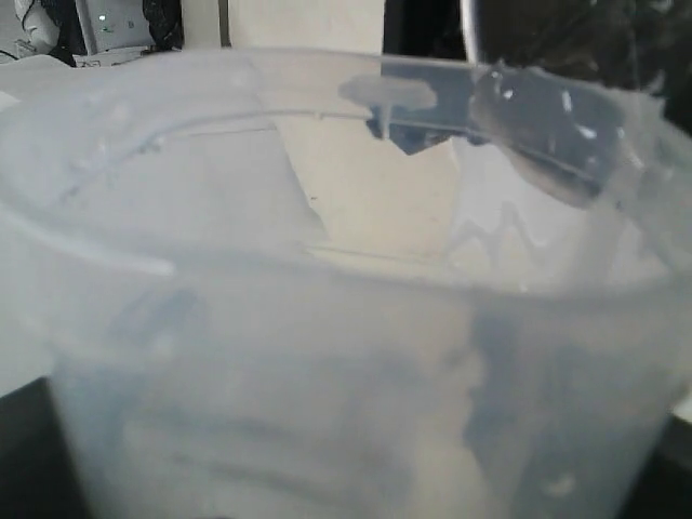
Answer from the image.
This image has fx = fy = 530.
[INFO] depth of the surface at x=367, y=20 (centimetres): 40
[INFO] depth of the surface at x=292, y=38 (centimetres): 58
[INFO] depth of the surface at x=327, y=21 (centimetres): 48
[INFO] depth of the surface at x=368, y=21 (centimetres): 40
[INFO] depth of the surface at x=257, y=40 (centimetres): 72
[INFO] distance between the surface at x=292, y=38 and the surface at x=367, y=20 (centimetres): 20
